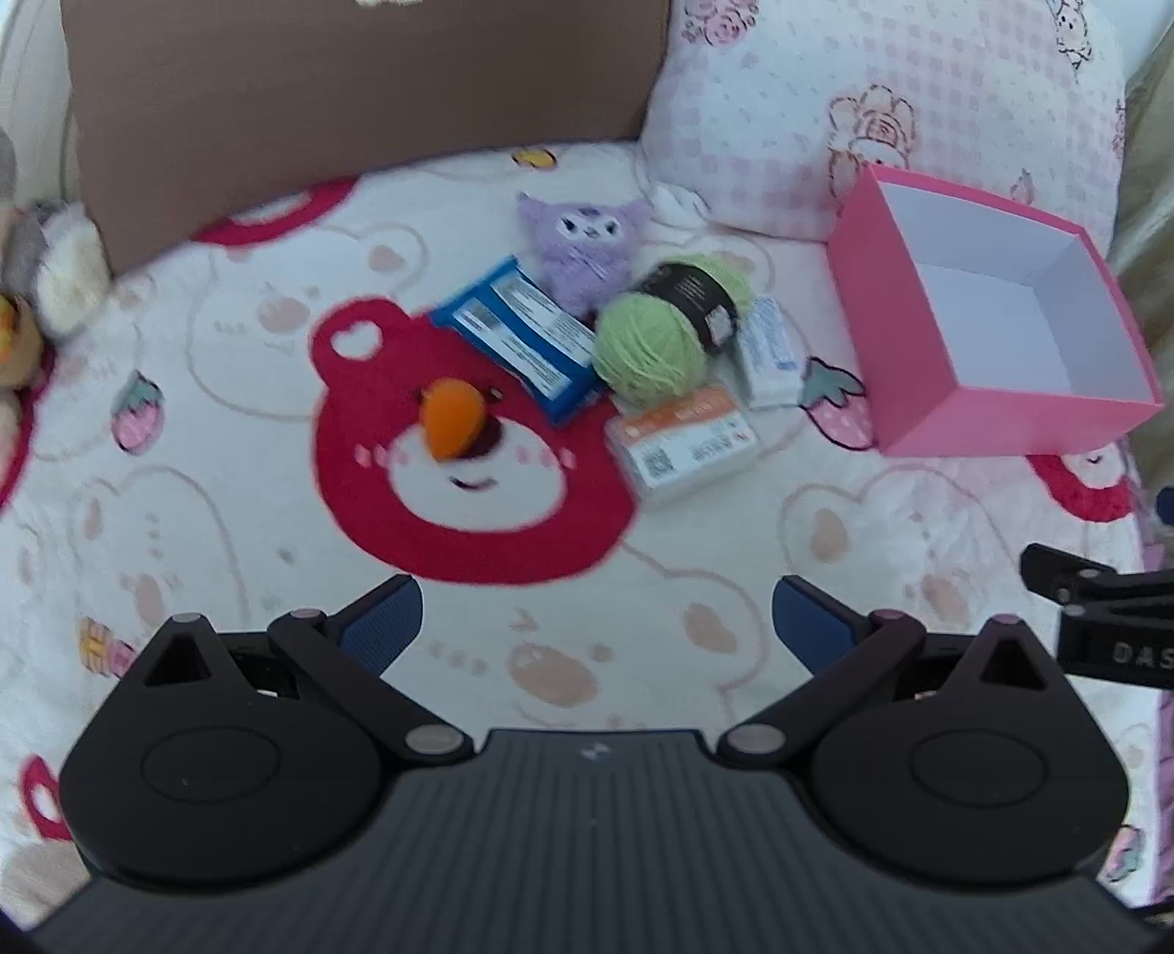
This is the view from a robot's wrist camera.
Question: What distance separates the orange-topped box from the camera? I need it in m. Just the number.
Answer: 0.339

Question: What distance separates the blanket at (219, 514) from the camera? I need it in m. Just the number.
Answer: 0.330

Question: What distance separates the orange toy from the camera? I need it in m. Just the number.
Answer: 0.342

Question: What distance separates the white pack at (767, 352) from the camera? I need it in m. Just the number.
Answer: 0.380

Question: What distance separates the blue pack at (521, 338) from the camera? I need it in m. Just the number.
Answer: 0.372

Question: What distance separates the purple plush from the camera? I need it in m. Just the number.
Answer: 0.386

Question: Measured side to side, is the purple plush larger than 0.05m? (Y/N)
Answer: Y.

